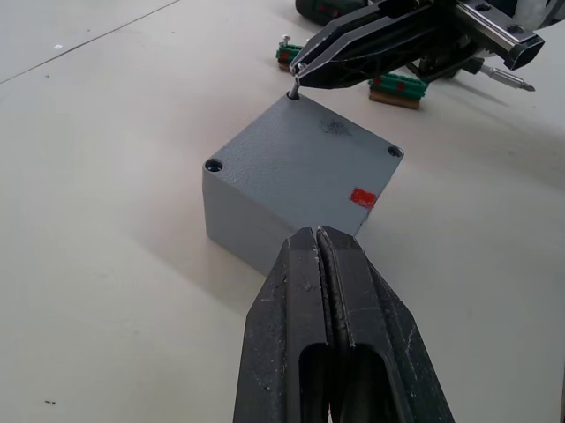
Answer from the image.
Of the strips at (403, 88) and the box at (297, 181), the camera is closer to the box.
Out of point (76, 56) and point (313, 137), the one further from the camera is point (76, 56).
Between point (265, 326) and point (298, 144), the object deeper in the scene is point (298, 144).
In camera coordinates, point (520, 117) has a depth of 31.3 cm.
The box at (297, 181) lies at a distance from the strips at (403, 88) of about 18.2 cm.
